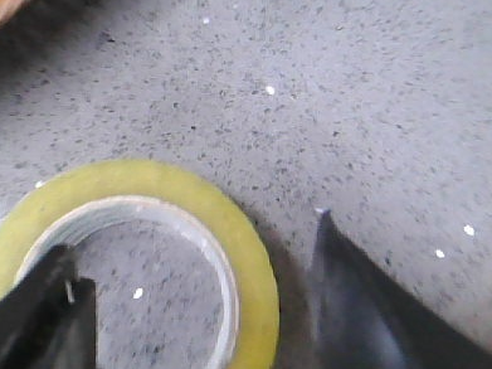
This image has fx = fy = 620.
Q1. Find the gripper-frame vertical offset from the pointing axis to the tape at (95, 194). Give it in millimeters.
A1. down by 38

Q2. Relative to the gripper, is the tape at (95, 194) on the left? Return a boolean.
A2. True

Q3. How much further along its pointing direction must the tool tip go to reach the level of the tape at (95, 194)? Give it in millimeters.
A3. 108

